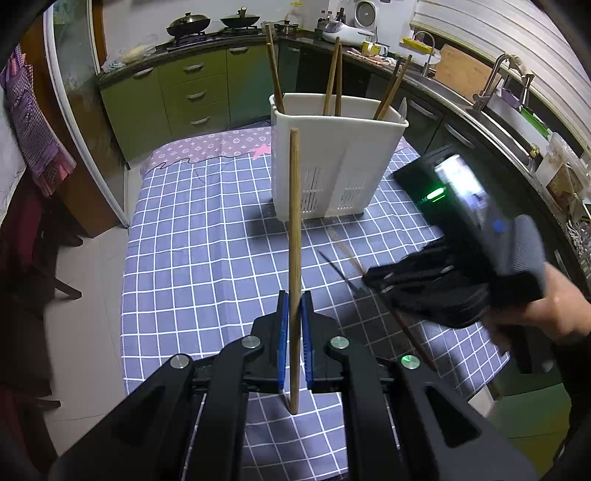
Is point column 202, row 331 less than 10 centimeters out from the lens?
Nope
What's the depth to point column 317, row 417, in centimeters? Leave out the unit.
18.3
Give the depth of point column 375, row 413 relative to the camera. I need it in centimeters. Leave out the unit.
4.5
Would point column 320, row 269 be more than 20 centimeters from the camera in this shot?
Yep
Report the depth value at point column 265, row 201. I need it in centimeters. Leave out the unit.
33.1
